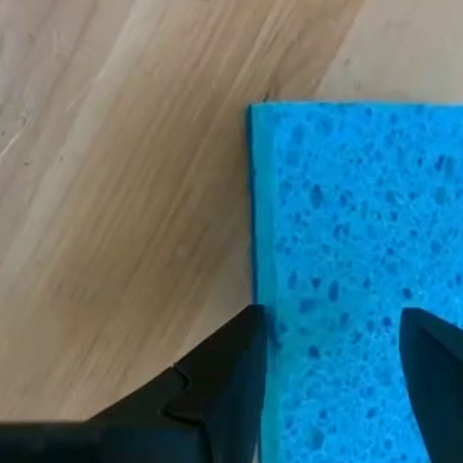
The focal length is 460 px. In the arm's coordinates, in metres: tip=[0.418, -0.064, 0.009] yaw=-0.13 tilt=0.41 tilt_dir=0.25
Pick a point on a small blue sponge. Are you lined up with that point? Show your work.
Small blue sponge: at (380, 212)
Where the gripper would land: (340, 326)
Error right in the image ≈ 0.009 m
Error up in the image ≈ 0.027 m
Image right, in the arm's axes = (cos(yaw), sin(yaw)) = (cos(-0.13), sin(-0.13)) = (0.992, -0.130)
Image up, in the arm's axes = (-sin(yaw), cos(yaw)) = (0.130, 0.992)
Move = error right × image right + error up × image up = 0.009 × (0.992, -0.130) + 0.027 × (0.130, 0.992) = (0.012, 0.026) m
Goal = tip + move = (0.418, -0.064) + (0.012, 0.026) = (0.430, -0.038) m
Length of the move = √(0.012² + 0.026²) = 0.029 m
Lined up (within 0.02 m)? 0.029 ≥ 0.02, so no
